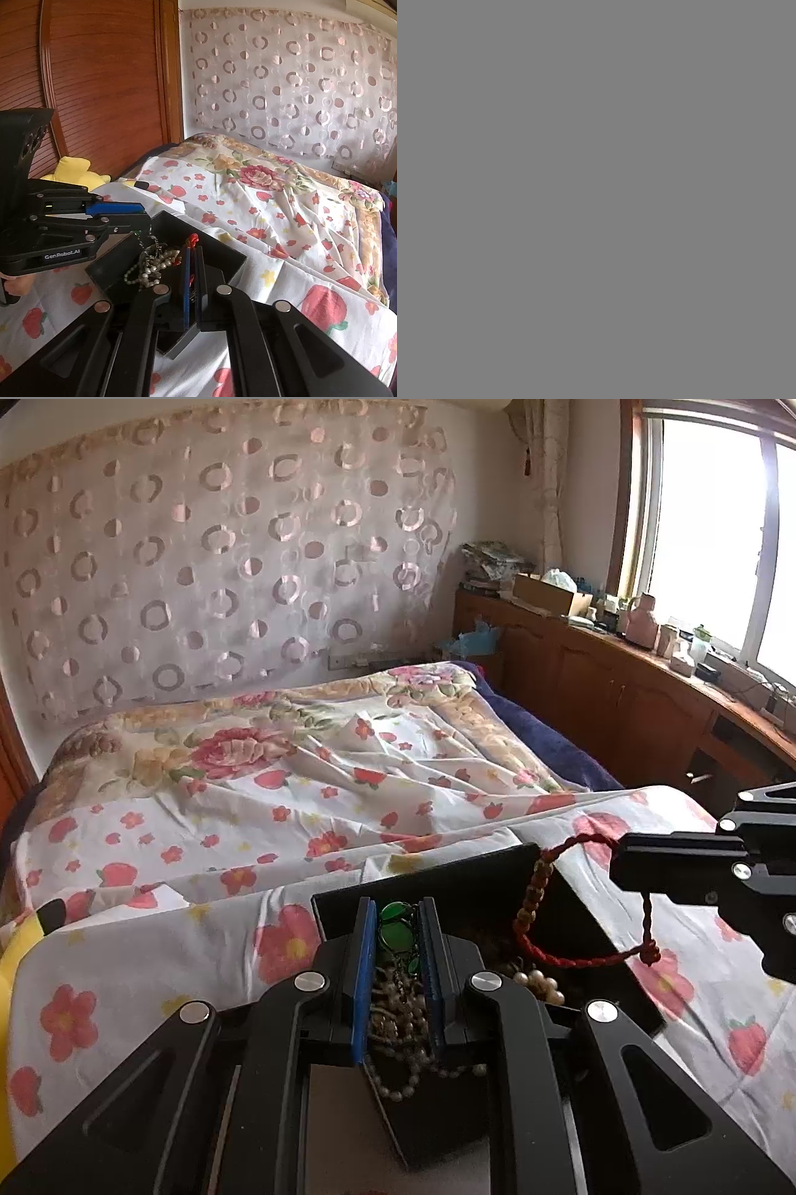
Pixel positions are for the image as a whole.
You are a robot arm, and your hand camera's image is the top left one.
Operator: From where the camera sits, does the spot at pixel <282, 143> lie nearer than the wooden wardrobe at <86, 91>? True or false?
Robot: false
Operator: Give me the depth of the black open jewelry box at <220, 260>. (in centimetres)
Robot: Roughly 20 centimetres.
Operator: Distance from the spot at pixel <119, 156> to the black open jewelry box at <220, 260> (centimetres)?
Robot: 95 centimetres or so.
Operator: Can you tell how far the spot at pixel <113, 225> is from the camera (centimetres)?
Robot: About 15 centimetres from the camera.
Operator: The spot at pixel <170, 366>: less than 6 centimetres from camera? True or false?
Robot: false
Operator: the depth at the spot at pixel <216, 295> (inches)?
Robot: Close to 3 inches.
